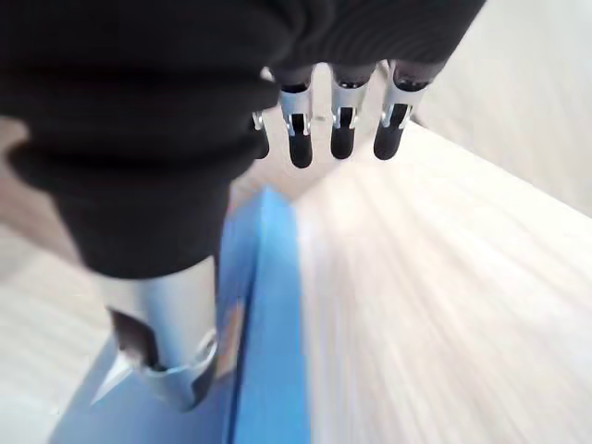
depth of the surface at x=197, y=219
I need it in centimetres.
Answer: Roughly 6.0 centimetres.
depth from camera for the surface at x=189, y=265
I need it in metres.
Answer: Somewhere near 0.064 metres.
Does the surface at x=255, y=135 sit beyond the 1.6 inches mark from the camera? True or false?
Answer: True
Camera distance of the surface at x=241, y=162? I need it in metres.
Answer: I'd estimate 0.060 metres.
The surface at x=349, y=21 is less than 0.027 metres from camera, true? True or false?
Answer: False
